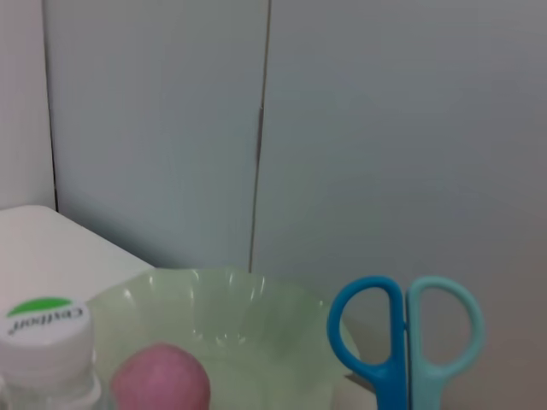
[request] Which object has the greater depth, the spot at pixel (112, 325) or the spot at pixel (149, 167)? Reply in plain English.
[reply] Farther: the spot at pixel (149, 167)
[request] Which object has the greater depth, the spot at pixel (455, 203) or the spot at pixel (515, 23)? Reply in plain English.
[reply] Farther: the spot at pixel (455, 203)
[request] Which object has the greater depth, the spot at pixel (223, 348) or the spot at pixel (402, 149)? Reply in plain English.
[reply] Farther: the spot at pixel (223, 348)
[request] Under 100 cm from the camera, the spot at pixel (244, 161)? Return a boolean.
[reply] True
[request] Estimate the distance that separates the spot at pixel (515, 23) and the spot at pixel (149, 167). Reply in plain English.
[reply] 41.0 cm
